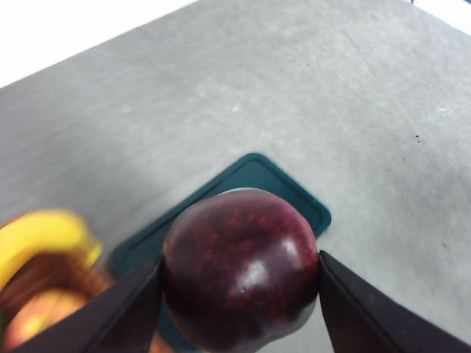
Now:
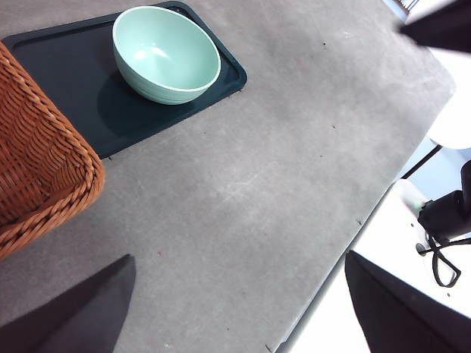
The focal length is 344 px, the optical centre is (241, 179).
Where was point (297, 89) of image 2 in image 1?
[391, 208]
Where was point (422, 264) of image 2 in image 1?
out of view
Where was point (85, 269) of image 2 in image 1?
out of view
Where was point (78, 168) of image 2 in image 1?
out of view
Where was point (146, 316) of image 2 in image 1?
out of view
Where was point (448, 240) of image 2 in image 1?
out of view
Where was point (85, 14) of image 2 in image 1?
[175, 196]
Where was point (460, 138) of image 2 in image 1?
out of view
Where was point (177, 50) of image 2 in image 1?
hidden
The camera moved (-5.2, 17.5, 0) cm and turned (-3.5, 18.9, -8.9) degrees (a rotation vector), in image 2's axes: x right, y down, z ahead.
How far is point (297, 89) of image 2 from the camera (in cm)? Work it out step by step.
Same point in image 1: (391, 208)
Lens distortion: small
Without the rotation = (391, 208) rotated by (3.5, -18.9, 8.9) degrees = (265, 198)
Disparity in y = 198 - 89 = 109 px
Pixels from centre = 198 - 179 = 19 px
Depth = (focal length * move down - pixels from centre * move ahead) / disparity = (344 * 17.5 - 19 * 0) / 109 = (6020 - 0) / 109 = 6020 / 109 = 55.2 cm
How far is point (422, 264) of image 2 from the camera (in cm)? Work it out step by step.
Same point in image 1: out of view, so can't triangulate
Estimated depth: about 49.4 cm
